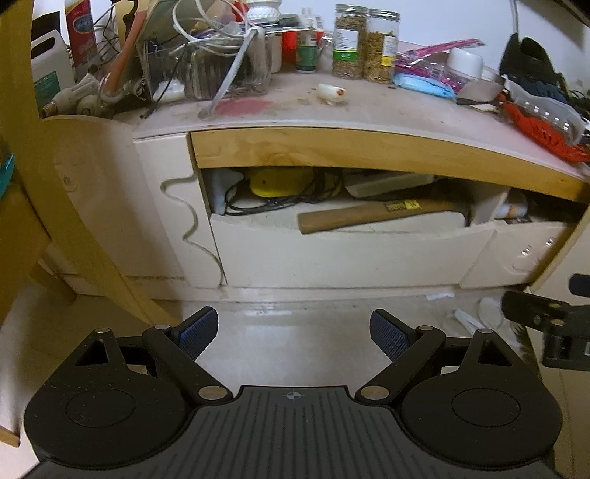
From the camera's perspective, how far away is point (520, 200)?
1.275 ft

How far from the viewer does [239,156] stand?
0.293 metres

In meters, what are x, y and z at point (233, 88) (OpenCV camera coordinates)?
(-0.081, -0.222, 0.328)

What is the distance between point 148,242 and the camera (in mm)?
412

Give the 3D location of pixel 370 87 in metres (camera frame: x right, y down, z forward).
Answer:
(0.131, -0.271, 0.390)

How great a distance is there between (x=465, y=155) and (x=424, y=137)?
2.59 inches

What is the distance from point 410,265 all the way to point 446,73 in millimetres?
405

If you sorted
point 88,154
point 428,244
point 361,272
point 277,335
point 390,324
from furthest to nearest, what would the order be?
point 277,335 > point 361,272 > point 428,244 > point 88,154 > point 390,324

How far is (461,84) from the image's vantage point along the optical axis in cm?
41.6

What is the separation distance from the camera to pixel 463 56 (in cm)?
38.5

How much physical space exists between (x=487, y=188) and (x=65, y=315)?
0.937 meters

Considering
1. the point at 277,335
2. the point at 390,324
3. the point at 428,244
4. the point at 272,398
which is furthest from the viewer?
the point at 277,335

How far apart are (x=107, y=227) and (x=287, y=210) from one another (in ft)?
1.013

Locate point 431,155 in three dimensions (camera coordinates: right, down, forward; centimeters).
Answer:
(16.4, -11.0, 28.1)

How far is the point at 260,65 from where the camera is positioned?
32.3cm

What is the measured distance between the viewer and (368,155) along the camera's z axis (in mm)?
289

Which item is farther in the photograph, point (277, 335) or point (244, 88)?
point (277, 335)

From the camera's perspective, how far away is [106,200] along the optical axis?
1.150 feet

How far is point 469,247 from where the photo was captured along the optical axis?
39.8 cm

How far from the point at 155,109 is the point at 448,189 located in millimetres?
506

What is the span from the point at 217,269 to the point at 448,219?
1.319ft

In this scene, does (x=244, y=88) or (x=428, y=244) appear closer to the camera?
(x=244, y=88)

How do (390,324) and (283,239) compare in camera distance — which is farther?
(283,239)
